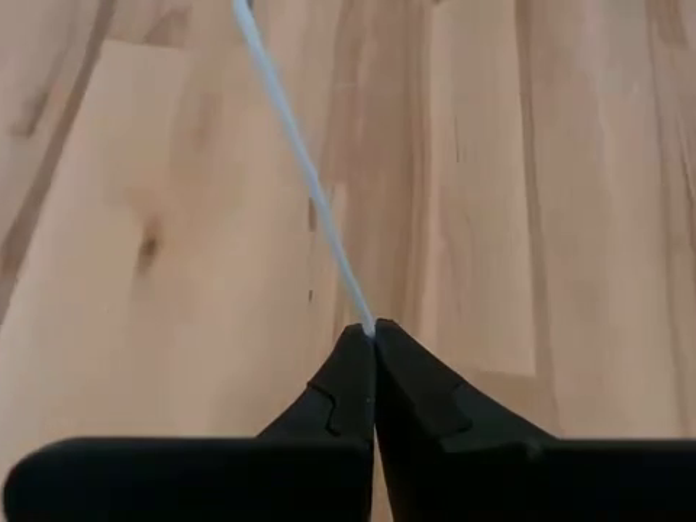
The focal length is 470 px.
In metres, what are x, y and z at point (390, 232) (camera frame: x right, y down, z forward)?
(0.019, -0.013, 0.213)

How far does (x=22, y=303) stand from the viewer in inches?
7.05

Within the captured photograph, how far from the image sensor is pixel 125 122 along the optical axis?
0.213m

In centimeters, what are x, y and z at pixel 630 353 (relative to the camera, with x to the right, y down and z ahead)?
(12.2, 4.0, 21.0)

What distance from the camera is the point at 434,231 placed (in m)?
0.217

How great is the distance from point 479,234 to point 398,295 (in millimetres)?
50

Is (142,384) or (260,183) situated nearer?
(142,384)

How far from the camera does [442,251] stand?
21.4 cm

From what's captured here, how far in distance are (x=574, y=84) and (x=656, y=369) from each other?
150mm

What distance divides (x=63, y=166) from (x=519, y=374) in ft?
0.713

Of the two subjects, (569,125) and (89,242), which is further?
(569,125)

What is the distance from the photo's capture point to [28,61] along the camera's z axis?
0.217 meters

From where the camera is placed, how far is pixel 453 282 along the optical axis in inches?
8.25

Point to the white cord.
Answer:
(313, 181)

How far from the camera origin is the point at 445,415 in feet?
0.210

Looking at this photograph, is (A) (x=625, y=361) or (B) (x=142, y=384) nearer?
(B) (x=142, y=384)

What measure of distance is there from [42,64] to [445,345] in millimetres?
229

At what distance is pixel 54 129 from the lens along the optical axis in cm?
20.6
